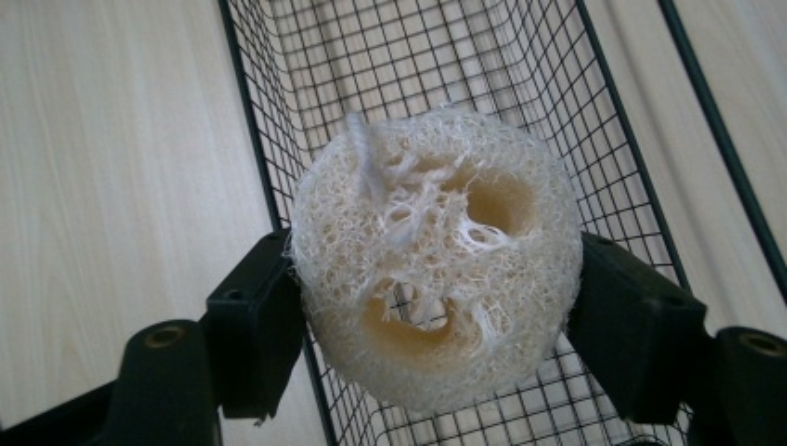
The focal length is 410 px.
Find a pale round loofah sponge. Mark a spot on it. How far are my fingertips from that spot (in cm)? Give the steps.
Where the fingertips would meet: pixel (424, 246), depth ≈ 11.2 cm
Pale round loofah sponge: pixel (438, 242), depth ≈ 7.7 cm
Forward = object depth − fingertip depth = 7.7 − 11.2 = -3.5 cm
Right of the fingertips ≈ 0.0 cm
Down from the fingertips ≈ -0.3 cm
Total distance = √(forward² + right² + down²) = √((-3.5)² + 0.0² + (-0.3)²) = 3.5 cm
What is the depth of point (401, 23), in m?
0.252
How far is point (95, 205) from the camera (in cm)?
25.4
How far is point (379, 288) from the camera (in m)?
0.079
